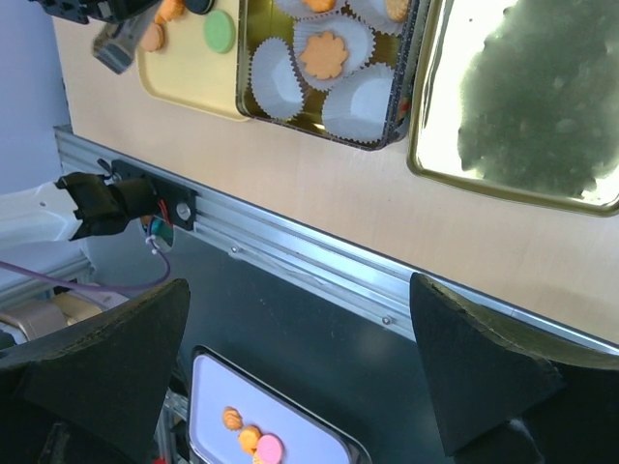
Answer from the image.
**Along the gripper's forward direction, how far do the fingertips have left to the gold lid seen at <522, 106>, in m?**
Close to 0.191 m.

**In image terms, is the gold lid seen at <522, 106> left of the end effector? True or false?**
False.

